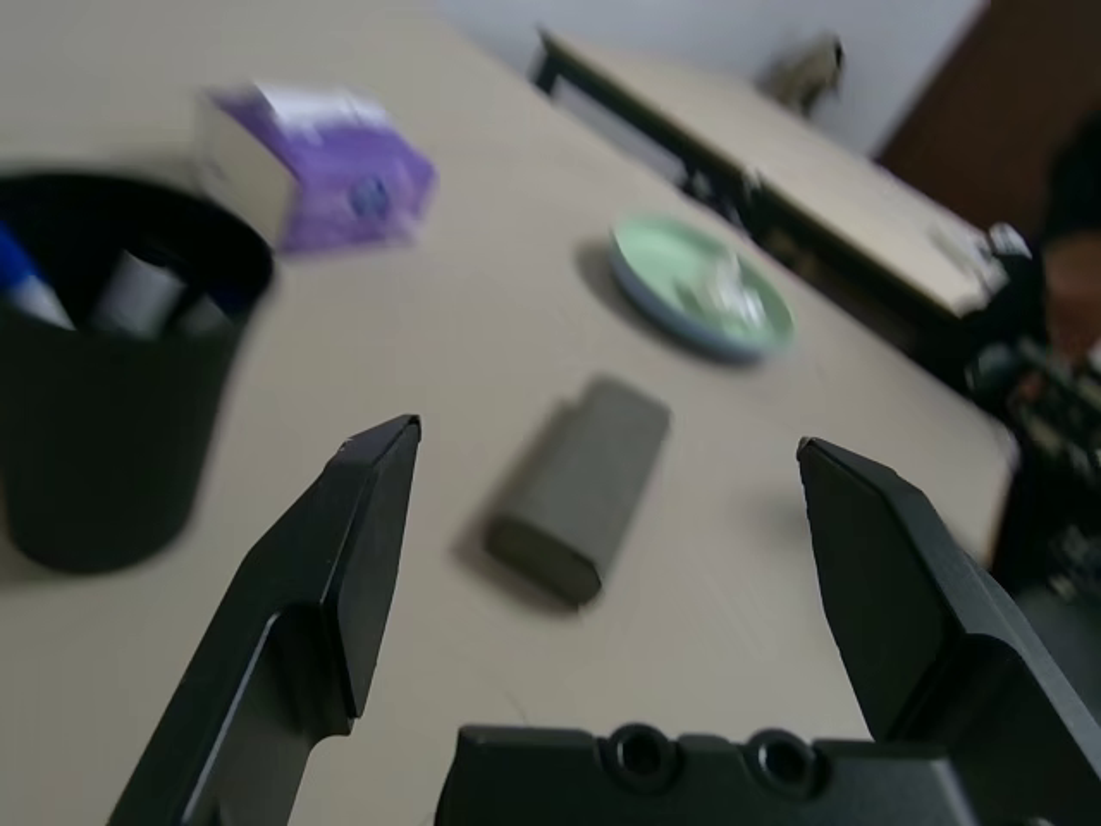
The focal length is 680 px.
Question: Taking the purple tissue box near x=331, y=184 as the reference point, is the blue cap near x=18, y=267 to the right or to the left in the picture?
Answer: left

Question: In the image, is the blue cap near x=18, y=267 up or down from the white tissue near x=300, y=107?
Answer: down

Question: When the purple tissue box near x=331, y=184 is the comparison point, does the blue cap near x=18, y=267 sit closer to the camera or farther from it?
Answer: closer

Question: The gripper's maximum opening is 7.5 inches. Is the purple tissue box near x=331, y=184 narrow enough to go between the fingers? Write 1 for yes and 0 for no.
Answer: 1

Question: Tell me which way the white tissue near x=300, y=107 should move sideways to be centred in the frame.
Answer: right

